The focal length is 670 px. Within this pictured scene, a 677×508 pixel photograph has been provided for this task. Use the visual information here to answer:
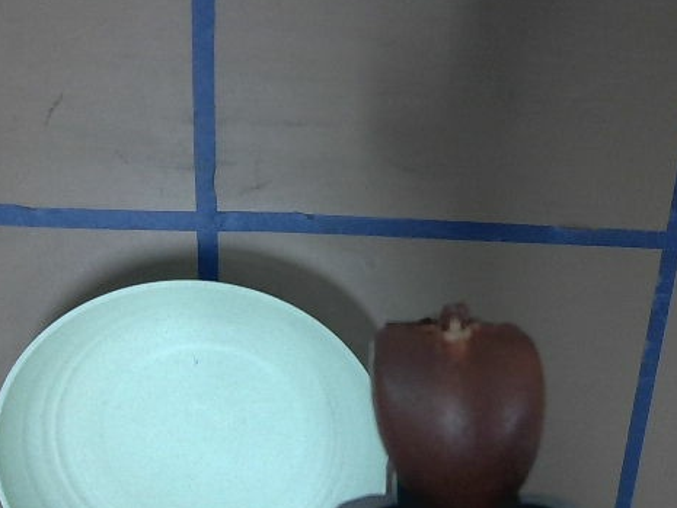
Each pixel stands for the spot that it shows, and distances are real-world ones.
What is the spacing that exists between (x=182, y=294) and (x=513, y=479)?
23.4 centimetres

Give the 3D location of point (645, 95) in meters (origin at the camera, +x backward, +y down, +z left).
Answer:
(-0.318, -0.078, -0.151)

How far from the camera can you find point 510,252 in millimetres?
344

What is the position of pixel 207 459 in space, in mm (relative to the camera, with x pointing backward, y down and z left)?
(-378, 111, 70)

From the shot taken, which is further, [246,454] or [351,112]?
[246,454]

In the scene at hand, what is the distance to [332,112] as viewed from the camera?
1.060ft

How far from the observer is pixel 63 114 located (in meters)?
0.325

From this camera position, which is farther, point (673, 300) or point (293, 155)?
point (673, 300)

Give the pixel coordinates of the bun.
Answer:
(456, 406)

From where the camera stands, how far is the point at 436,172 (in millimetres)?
332

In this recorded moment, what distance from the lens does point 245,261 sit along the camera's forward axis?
34.7 cm

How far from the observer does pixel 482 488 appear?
5.17 inches

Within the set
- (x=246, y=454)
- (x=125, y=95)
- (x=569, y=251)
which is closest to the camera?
(x=125, y=95)

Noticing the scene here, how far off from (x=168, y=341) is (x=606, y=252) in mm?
232

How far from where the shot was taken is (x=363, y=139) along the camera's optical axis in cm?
32.7

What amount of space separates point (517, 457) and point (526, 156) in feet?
0.750

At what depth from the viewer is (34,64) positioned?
0.318 metres
